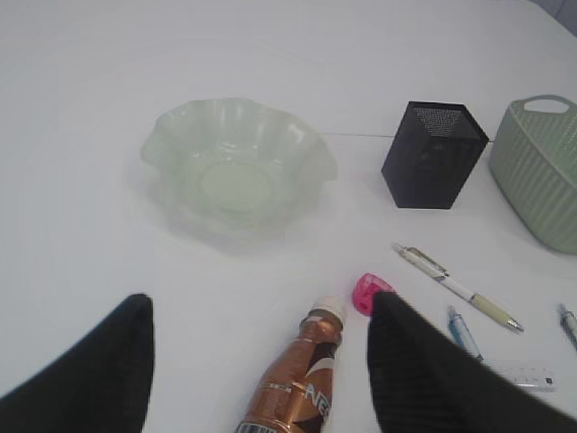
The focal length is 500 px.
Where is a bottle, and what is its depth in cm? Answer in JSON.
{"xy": [293, 392], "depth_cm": 36.0}
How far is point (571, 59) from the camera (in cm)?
99.9
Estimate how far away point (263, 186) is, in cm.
60.2
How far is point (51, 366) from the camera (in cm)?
8.6
